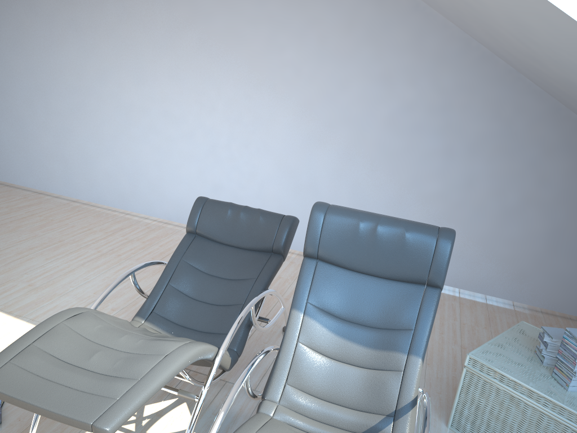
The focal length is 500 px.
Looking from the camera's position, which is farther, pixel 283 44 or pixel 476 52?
pixel 283 44

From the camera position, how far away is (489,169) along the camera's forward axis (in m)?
4.51

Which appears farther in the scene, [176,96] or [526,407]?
[176,96]

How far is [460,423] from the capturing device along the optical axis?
2.92 metres

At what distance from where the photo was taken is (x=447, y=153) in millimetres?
4583

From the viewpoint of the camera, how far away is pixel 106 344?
85.8 inches

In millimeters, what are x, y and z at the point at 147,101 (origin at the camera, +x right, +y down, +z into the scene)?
(-1512, -1239, 5374)

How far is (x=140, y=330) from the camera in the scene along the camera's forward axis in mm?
2429

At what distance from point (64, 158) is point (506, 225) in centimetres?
489

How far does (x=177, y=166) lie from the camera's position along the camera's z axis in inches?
215

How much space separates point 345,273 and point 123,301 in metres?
2.09

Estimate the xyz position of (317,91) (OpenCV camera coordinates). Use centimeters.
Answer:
(28, -120, 480)

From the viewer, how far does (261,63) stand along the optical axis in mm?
4896

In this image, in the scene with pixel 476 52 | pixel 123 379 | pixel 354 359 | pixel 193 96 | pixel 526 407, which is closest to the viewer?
pixel 123 379

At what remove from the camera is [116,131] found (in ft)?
18.3

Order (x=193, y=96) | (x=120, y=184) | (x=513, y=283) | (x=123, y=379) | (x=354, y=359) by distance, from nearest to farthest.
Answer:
(x=123, y=379) → (x=354, y=359) → (x=513, y=283) → (x=193, y=96) → (x=120, y=184)

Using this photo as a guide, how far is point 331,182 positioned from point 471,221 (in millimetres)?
1379

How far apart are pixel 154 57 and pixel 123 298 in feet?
8.68

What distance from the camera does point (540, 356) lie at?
2842 millimetres

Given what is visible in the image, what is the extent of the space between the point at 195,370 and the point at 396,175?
266cm

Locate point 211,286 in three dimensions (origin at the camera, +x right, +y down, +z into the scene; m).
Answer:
(-0.49, 0.44, 3.15)

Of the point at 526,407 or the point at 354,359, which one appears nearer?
the point at 354,359

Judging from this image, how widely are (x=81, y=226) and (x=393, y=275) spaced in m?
3.88
